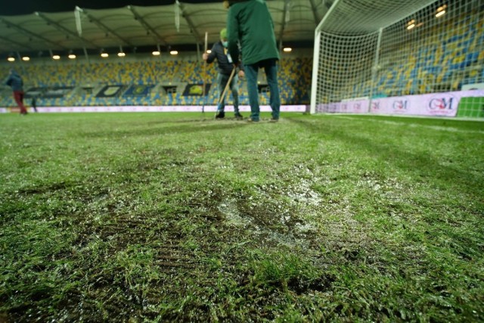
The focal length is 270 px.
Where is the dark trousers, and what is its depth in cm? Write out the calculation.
Pixel: (270, 82)
Opposite edges: (258, 119), (262, 60)
Size in pixels = √((262 - 258)² + (119 - 60)²) = 59 px
True size ≈ 85.0 cm
Depth = focal length · true size / size in pixels = 270 · 85.0 / 59 = 389.0 cm
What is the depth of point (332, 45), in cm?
766.9
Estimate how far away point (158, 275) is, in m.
1.258
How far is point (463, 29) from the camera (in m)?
6.910
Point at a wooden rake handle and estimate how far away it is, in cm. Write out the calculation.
Pixel: (227, 86)
Opposite edges: (218, 104), (234, 67)
Size in pixels = √((234 - 218)² + (104 - 67)²) = 40 px
True size ≈ 72.2 cm
Depth = focal length · true size / size in pixels = 270 · 72.2 / 40 = 487.4 cm
